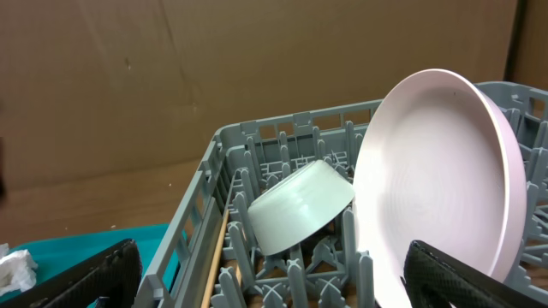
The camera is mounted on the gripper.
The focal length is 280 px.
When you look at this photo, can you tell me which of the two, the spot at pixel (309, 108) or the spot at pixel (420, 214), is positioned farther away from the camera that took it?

The spot at pixel (309, 108).

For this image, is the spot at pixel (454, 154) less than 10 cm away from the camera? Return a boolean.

False

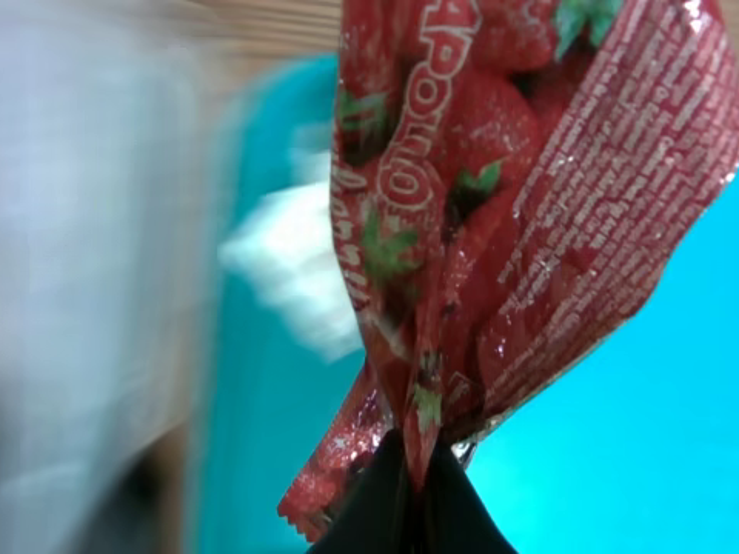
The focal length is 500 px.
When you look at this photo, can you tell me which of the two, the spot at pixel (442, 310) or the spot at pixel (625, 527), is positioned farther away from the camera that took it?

The spot at pixel (625, 527).

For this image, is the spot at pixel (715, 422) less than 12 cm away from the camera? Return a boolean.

False

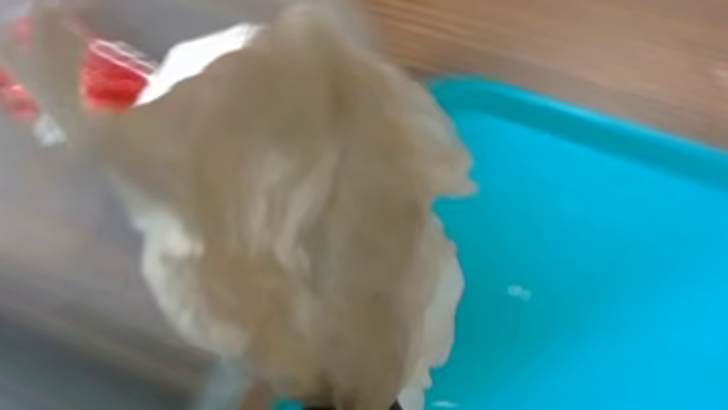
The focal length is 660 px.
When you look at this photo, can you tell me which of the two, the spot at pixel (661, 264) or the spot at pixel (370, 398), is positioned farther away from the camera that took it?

The spot at pixel (661, 264).

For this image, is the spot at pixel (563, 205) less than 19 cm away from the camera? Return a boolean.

False

